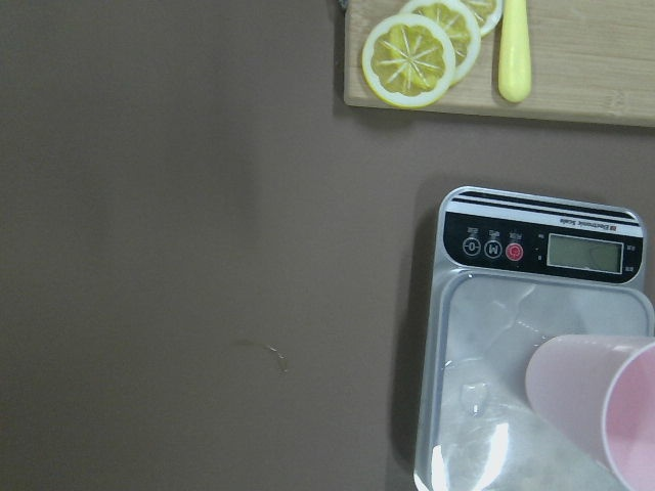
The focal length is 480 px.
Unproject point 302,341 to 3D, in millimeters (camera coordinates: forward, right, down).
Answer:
(314, -17, 61)

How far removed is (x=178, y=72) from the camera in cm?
30.6

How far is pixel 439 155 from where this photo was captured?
32.7cm

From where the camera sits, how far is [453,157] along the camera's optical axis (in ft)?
1.077

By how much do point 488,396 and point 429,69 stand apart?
0.680 ft

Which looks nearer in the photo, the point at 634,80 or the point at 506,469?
the point at 506,469

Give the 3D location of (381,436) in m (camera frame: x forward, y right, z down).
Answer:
(0.320, 0.036, 0.126)

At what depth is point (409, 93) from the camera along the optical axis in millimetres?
301

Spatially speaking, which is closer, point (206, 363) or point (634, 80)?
point (206, 363)

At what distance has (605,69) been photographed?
32.4 centimetres

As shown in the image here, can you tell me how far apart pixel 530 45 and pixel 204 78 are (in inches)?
8.55

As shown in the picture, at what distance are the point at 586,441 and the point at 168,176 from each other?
0.906ft

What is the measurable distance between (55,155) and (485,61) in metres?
0.281

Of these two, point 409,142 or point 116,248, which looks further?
point 409,142

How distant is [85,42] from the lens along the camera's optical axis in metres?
0.299

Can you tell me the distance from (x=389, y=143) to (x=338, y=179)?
4.3 centimetres

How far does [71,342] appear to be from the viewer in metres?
0.297

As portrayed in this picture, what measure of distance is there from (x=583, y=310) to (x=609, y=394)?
9.8 centimetres

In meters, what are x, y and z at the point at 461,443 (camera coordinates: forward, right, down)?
(0.290, 0.081, 0.119)

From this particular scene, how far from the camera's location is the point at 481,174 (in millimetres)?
330

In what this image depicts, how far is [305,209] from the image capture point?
31.5 cm
